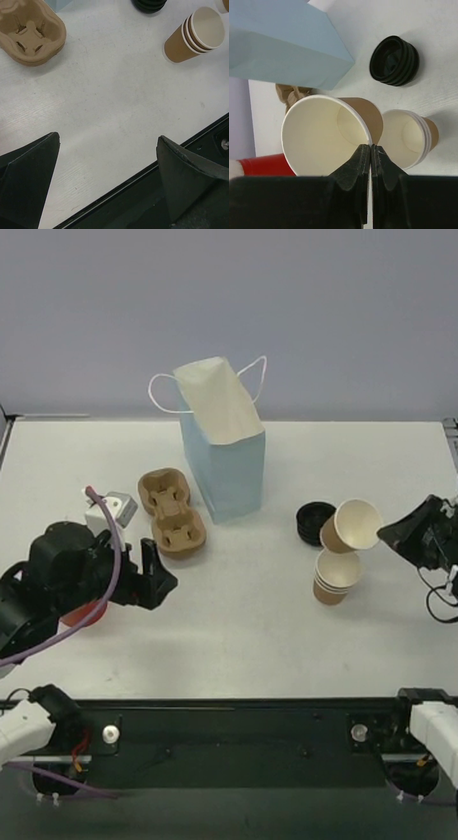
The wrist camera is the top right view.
**I want to know the distance between the gripper fingertips and the tan pulp cup tray at pixel (291, 93). Use cm. No need to be exact. Return JSON.**
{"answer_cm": 45}

**17 centimeters forward along the gripper axis — would that still leave it short of the light blue paper bag at pixel (282, 43)? Return JSON.**
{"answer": true}

**Would lining up on the light blue paper bag at pixel (282, 43) mean heading right? Return JSON.**
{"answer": false}

